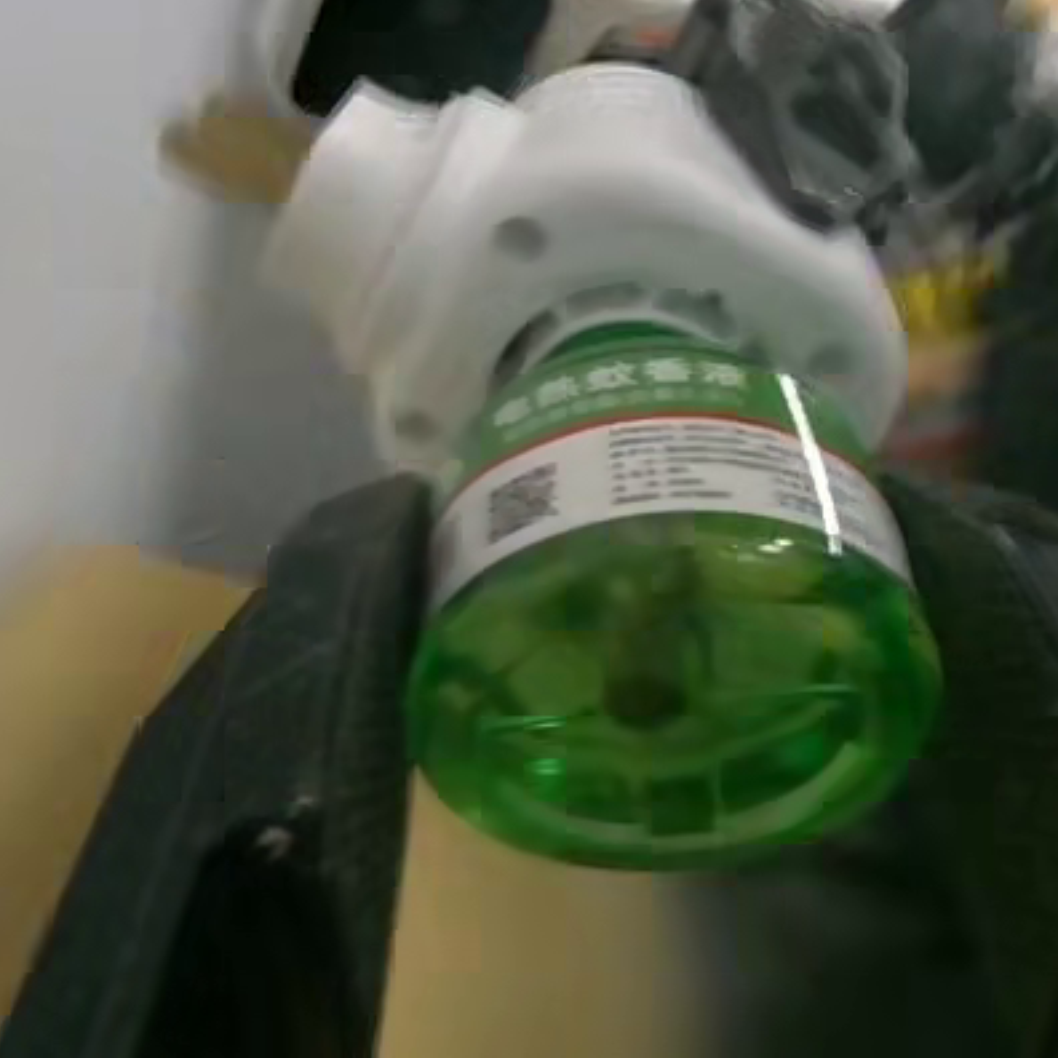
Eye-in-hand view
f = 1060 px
Compared to 90 mm, is the bottle @ column 669, row 631 wider? Yes or no? No
Give me the range from the camera to the heater @ column 597, row 217. Measure in millimeters. 109 mm
So how far away from us is the bottle @ column 669, row 631 in this picture in millimeters? 77 mm
what is distance between the heater @ column 597, row 217 and the bottle @ column 669, row 631
Measure in millimeters. 48 mm
